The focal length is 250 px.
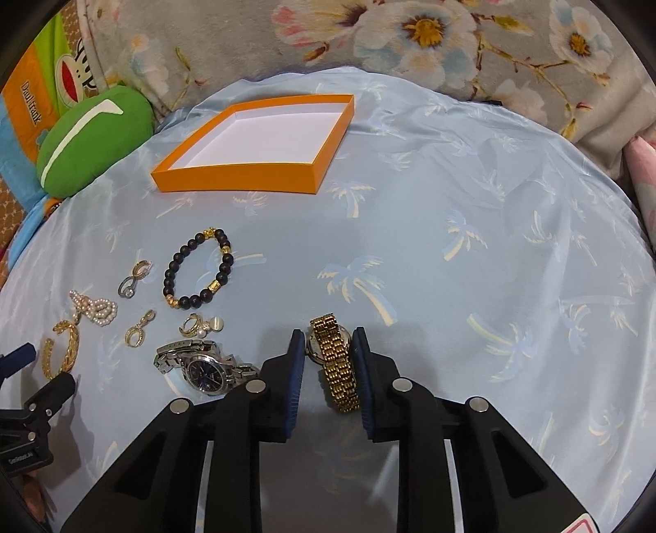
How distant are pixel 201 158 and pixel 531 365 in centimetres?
40.2

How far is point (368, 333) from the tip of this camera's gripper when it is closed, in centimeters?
2.1

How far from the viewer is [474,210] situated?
7.61 inches

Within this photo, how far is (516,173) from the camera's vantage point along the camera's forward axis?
0.218 metres

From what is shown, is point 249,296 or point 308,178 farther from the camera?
point 308,178

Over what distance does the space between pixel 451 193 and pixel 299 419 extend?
218 millimetres

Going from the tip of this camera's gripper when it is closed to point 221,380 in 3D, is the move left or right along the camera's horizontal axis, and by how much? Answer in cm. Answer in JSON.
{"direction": "left", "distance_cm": 5.4}

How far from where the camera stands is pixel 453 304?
0.139m

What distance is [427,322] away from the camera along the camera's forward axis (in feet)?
0.439

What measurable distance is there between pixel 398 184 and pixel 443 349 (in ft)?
0.509

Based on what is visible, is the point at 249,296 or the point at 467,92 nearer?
the point at 249,296

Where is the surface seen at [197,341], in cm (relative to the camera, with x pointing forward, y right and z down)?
(12.1, -7.1, 3.5)

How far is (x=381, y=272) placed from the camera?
0.158 m

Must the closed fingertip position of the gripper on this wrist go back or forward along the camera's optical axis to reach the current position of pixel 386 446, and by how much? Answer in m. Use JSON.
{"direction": "back", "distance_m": 0.035}

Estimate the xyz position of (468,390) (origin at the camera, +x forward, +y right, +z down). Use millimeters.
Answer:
(106, 71, 58)

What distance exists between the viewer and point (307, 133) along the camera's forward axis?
29.0cm

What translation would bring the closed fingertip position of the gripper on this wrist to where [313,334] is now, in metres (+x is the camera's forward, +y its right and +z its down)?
(-0.002, -0.010, -0.006)

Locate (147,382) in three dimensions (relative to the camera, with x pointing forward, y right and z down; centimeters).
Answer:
(11.2, -10.8, 6.3)

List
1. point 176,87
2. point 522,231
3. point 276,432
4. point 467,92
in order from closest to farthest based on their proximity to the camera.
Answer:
1. point 276,432
2. point 522,231
3. point 467,92
4. point 176,87

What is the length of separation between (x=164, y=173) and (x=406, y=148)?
278 millimetres

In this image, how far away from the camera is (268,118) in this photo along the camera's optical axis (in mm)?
337

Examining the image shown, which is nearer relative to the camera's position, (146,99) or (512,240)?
(512,240)

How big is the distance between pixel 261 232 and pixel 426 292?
125 millimetres

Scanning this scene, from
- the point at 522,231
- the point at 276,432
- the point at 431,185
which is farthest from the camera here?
the point at 431,185

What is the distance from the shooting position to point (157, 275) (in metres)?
0.165

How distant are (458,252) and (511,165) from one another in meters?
0.182

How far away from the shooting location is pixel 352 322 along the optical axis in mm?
137
